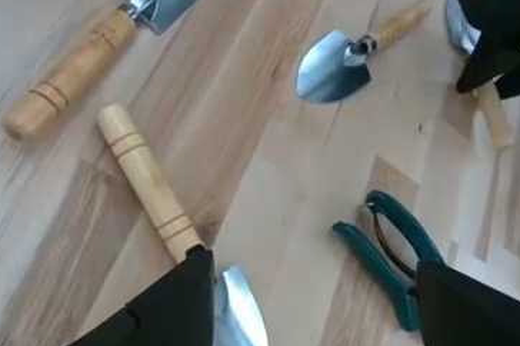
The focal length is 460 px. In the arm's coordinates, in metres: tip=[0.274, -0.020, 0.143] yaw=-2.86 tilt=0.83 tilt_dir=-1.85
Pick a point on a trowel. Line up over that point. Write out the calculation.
Trowel: at (180, 232)
Where the gripper would land: (158, 324)
Gap right in the picture: about 0.004 m
Gap up in the picture: about 0.046 m
Picture right, in the arm's axes = (cos(yaw), sin(yaw)) = (cos(-2.86), sin(-2.86)) = (-0.961, -0.278)
Picture up, in the arm's axes = (-sin(yaw), cos(yaw)) = (0.278, -0.961)
Move = gap right * picture right + gap up * picture up = 0.004 * (-0.961, -0.278) + 0.046 * (0.278, -0.961) = (0.009, -0.045) m
Goal = tip + move = (0.274, -0.020) + (0.009, -0.045) = (0.283, -0.065) m
Distance to move = sqrt(0.009^2 + (-0.045)^2) = 0.046 m
Lined up before moving (within 0.02 m)? 0.046 >= 0.02, so no
